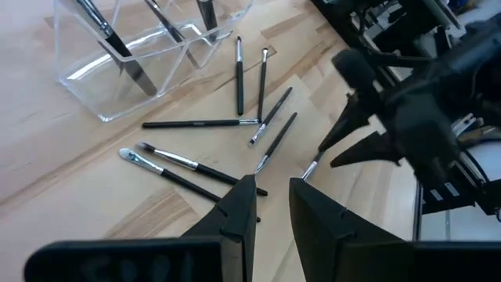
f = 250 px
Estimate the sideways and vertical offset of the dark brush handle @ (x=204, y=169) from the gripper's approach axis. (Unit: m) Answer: In the tool frame, pointing the fingers straight at the dark brush handle @ (x=204, y=169) calls for a shift of 0.055 m left and 0.049 m down.
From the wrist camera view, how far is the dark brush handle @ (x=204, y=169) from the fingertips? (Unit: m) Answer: The dark brush handle @ (x=204, y=169) lies roughly 0.139 m from the fingertips.
